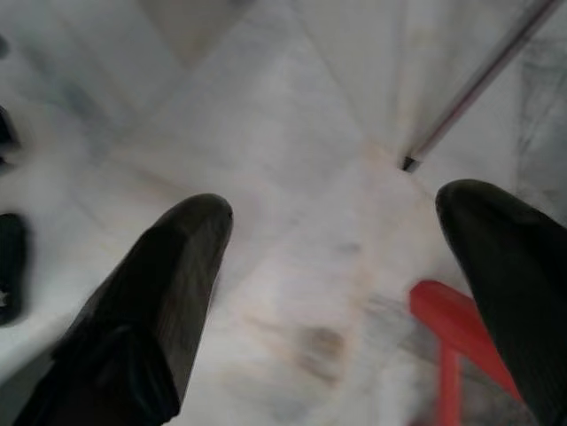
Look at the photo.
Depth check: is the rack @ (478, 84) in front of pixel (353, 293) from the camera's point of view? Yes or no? yes
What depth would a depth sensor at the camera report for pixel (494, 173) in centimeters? 71.4
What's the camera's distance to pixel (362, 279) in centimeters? 68.5
